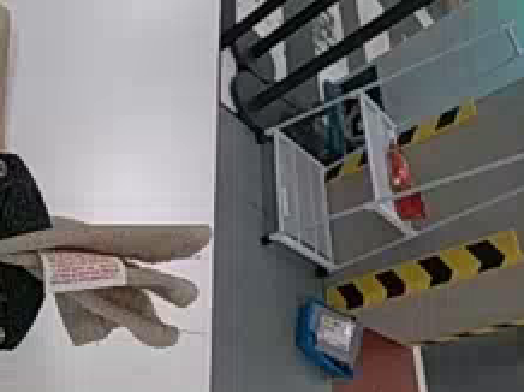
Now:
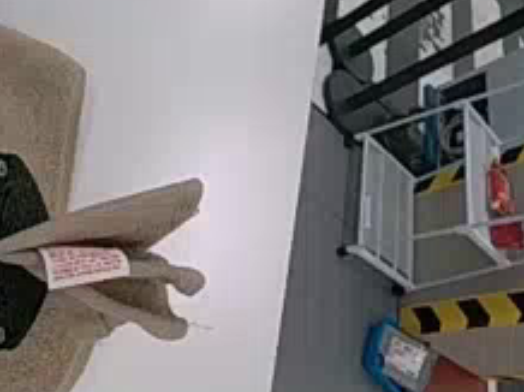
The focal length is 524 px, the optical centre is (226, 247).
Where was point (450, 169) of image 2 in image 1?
[355, 155]
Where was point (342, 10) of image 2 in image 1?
[239, 16]
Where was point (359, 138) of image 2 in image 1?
[269, 133]
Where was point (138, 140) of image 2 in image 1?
[70, 112]
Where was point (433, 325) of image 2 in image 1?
[357, 300]
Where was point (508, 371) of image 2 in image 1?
[427, 335]
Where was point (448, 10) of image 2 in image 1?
[336, 10]
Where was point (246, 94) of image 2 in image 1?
[160, 73]
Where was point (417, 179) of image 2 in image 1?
[326, 167]
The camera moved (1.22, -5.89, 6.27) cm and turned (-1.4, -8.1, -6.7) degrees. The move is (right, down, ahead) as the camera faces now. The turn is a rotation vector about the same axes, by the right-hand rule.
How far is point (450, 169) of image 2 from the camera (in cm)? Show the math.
Same point in image 1: (355, 155)
Lens distortion: small
With the camera's turn undone = (355, 155) rotated by (1.4, 8.1, 6.7) degrees = (449, 158)
Disparity in y = 158 − 169 = -11 px
Pixels from centre = 158 − 247 = -89 px
Depth = (focal length × move down − pixels from centre × move ahead) / disparity = (524 × (-5.89) − (-89) × 6.27) / (-11) = (-3086.36 − (-558.03)) / (-11) = -2528.33 / (-11) = 229.8 cm
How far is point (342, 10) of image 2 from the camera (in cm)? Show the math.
Same point in image 1: (239, 16)
Lens distortion: small
With the camera's turn undone = (239, 16) rotated by (1.4, 8.1, 6.7) degrees = (343, 4)
Disparity in y = 4 − 10 = -6 px, too small to triangulate
Depth by eye ≈ 241.9 cm
